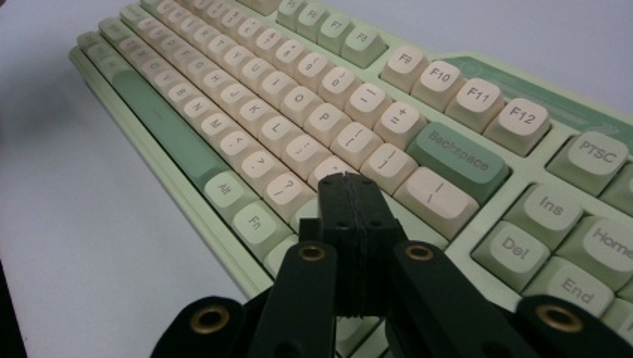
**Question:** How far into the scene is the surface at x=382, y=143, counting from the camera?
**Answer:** Approx. 14.2 centimeters

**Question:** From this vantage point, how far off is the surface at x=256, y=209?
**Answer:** Approx. 13.6 centimeters

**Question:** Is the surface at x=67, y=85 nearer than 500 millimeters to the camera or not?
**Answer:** Yes

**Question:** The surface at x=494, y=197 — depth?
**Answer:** Approx. 12.2 centimeters

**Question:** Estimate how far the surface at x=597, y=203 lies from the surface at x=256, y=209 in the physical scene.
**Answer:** Approx. 12.5 centimeters

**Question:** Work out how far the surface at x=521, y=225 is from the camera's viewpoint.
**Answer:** Approx. 11.2 centimeters

